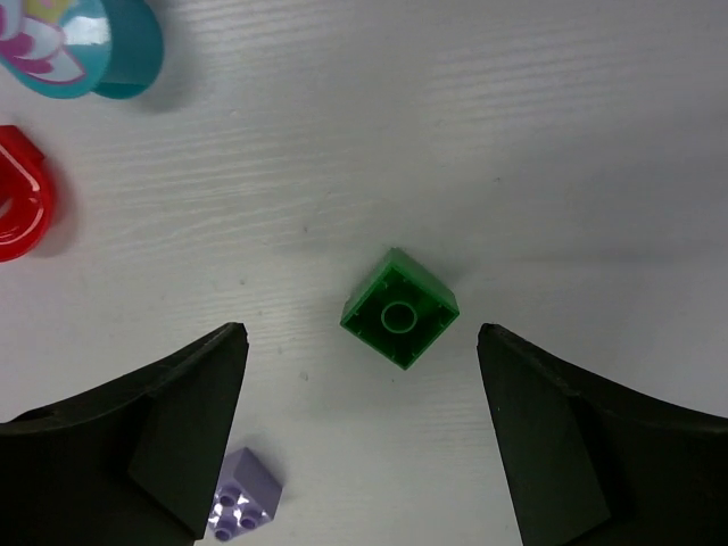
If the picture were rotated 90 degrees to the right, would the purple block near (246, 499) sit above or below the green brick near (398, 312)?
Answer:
Above
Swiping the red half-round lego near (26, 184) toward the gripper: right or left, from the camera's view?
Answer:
Right
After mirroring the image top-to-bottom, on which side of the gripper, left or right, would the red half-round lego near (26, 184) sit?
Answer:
Left
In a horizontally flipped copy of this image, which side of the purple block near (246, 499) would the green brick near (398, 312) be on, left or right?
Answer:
Left
